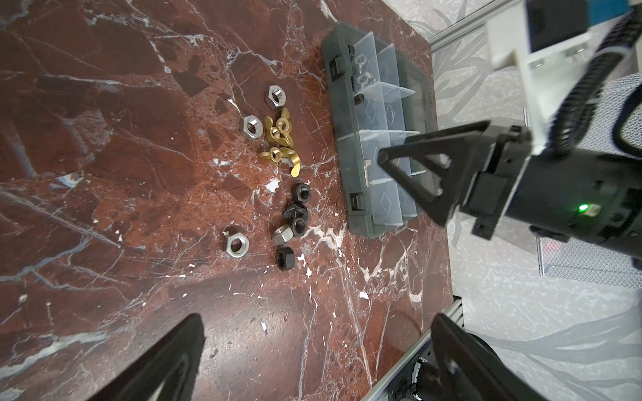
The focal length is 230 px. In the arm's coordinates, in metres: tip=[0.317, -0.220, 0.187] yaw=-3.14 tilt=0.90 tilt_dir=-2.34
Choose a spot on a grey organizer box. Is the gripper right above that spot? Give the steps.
Grey organizer box: pixel (344, 156)
Going straight down, the gripper lands at: (199, 273)
Error right in the image: about 0.192 m
Error up in the image: about 0.147 m
Image right, in the arm's axes = (cos(yaw), sin(yaw)) = (cos(-3.14), sin(-3.14)) = (-1.000, -0.002)
Image up, in the arm's axes = (-sin(yaw), cos(yaw)) = (0.002, -1.000)
Move = error right * image right + error up * image up = 0.192 * (-1.000, -0.002) + 0.147 * (0.002, -1.000) = (-0.192, -0.147) m
Goal = tip + move = (0.317, -0.220) + (-0.192, -0.147) = (0.125, -0.367) m
Distance to move = sqrt((-0.192)^2 + (-0.147)^2) = 0.242 m
Lined up (within 0.02 m)? 0.242 >= 0.02, so no
